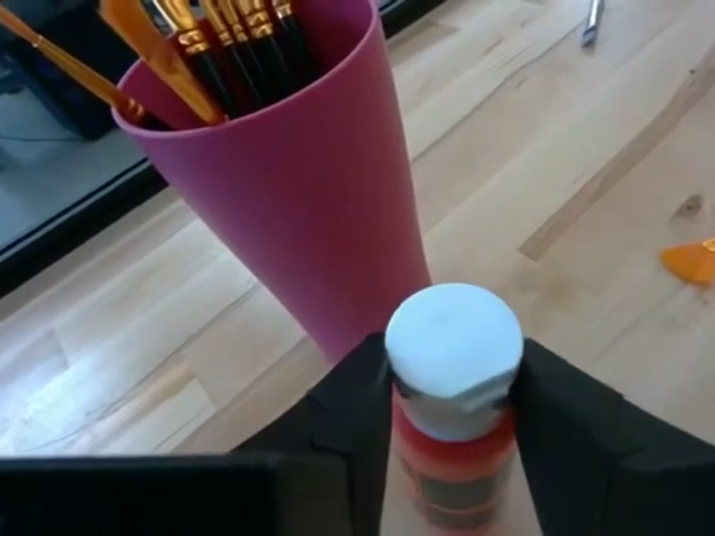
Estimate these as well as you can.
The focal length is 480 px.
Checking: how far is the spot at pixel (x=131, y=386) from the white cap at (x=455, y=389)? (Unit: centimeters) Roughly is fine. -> 21
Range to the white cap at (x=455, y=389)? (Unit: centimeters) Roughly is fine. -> 9
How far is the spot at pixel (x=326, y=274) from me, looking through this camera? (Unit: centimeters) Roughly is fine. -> 16
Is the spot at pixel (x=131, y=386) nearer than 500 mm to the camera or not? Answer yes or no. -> yes
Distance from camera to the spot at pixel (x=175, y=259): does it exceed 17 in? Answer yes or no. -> no
